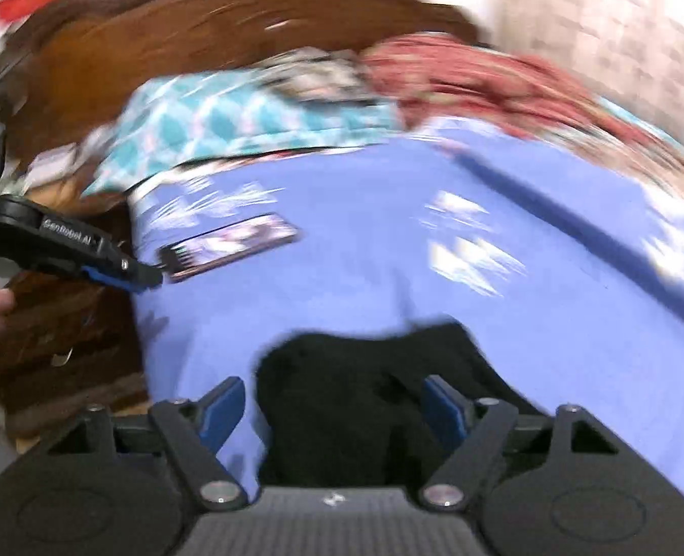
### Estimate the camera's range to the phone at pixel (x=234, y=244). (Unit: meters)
Approximately 0.43 m.

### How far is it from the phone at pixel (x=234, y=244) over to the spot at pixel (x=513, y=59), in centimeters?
113 cm

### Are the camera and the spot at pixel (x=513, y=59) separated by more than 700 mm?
yes

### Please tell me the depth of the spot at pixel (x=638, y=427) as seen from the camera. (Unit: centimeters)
The camera is 25 cm from the spot at pixel (x=638, y=427).

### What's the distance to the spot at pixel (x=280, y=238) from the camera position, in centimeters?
The depth is 45 cm.

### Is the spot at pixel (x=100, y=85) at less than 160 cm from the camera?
yes

